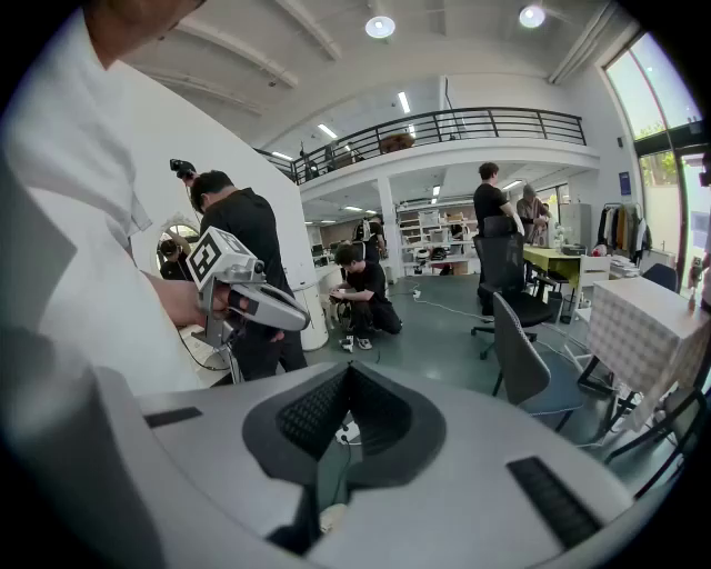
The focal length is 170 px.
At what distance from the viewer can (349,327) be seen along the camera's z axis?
6.289 ft

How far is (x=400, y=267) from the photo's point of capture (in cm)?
385.9

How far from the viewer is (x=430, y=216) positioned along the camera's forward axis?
3.310 metres

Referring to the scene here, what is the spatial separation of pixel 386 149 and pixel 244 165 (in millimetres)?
3559

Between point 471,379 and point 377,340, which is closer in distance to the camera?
point 471,379

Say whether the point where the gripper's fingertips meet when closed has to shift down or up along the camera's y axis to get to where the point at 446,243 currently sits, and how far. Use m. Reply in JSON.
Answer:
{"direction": "up", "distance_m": 0.857}

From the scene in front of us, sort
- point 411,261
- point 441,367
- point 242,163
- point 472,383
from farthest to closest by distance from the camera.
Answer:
1. point 411,261
2. point 242,163
3. point 441,367
4. point 472,383

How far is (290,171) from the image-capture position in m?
4.280

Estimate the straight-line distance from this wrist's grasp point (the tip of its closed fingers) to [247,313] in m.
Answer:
0.141

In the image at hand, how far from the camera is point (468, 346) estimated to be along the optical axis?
4.457 feet

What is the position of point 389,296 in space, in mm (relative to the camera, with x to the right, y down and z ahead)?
(628, 252, 2934)

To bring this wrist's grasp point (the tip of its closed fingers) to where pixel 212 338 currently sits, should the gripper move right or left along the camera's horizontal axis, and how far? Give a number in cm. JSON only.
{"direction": "left", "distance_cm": 18.7}

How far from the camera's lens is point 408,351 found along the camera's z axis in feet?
4.918

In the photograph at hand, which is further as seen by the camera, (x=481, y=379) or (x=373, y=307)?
(x=373, y=307)

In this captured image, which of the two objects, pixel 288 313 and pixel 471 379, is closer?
pixel 288 313

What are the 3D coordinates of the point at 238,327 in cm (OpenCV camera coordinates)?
(-16.4, 6.4, 20.8)

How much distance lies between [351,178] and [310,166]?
67.18 inches

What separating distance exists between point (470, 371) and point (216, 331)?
5.131 ft

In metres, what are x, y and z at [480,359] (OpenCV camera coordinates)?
(1.081, 0.663, 1.165)

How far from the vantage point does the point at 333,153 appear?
12.584 ft

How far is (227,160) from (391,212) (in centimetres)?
309.1

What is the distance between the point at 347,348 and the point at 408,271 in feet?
10.602

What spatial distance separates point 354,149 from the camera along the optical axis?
3.586 metres

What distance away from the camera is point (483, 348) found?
4.167 ft

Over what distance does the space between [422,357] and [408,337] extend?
1.134ft

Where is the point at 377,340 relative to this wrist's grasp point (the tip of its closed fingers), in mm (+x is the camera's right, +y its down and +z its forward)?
(259, 583, 1652)

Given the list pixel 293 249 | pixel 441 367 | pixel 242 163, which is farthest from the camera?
pixel 293 249
